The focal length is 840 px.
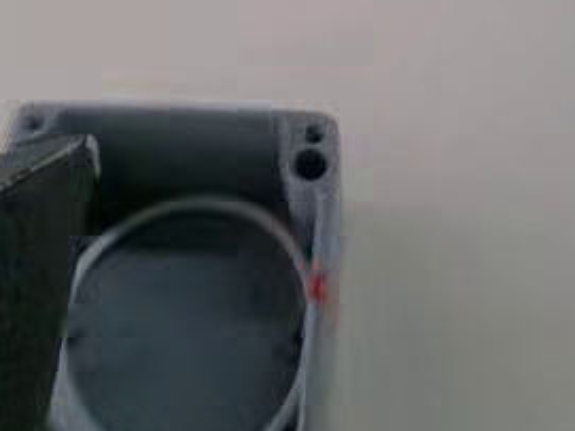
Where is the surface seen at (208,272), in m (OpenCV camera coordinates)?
(-0.018, 0.013, 0.196)

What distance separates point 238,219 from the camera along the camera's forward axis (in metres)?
0.198

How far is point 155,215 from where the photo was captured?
0.665 ft

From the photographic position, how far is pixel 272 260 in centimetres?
19.3

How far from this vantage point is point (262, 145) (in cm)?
18.6

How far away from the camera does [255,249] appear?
0.642 ft

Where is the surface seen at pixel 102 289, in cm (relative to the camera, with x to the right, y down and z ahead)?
(-4.3, 1.7, 19.8)

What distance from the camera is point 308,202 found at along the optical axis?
0.178m

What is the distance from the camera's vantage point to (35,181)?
83 mm

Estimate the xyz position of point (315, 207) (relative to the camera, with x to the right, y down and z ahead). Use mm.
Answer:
(6, -2, 178)

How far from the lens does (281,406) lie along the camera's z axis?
0.173 meters

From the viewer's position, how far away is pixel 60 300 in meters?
0.091
